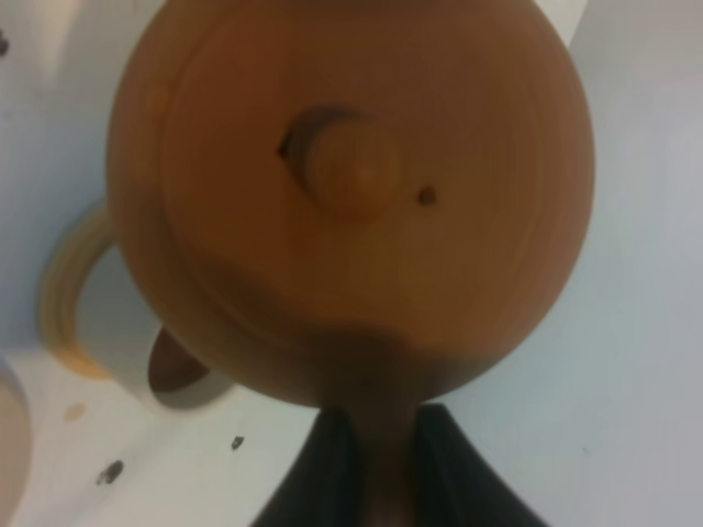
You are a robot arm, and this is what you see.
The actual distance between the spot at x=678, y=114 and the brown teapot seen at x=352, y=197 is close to 35.3cm.
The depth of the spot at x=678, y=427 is 42.5cm.
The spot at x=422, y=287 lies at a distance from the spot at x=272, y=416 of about 23.0cm.
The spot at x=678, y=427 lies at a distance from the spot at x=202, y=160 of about 40.2cm.
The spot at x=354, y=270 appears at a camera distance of 11.9cm.
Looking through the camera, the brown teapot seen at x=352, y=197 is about 11.6cm away.
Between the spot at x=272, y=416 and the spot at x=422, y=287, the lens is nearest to the spot at x=422, y=287.
